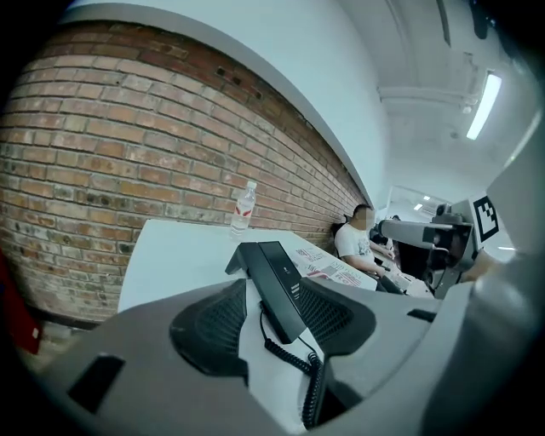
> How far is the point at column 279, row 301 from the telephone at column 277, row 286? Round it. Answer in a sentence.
The 3D distance between the point at column 279, row 301 and the telephone at column 277, row 286 comes to 1 inch.
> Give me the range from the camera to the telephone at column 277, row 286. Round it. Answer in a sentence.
The distance between the camera and the telephone at column 277, row 286 comes out to 8 inches.
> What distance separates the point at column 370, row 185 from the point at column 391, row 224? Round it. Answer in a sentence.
In the real scene, the point at column 370, row 185 and the point at column 391, row 224 are separated by 75 inches, point to point.
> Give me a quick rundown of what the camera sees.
A white table runs along a brick wall, with a plastic bottle and some printed sheets on it. A black phone-like device with a coiled cord is right in front of the gripper's dark fingers. Further back, a person in a white top sits at the table, near some robot equipment.
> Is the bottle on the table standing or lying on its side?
Standing upright
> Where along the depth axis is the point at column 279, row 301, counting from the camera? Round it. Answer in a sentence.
The depth of the point at column 279, row 301 is 8 inches.
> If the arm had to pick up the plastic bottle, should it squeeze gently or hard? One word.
Gently
